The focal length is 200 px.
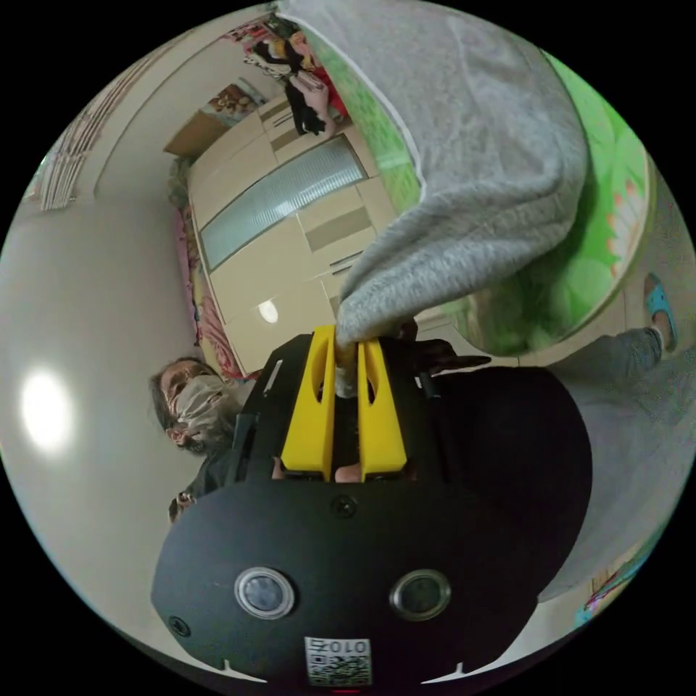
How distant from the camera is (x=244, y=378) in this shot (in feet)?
6.532
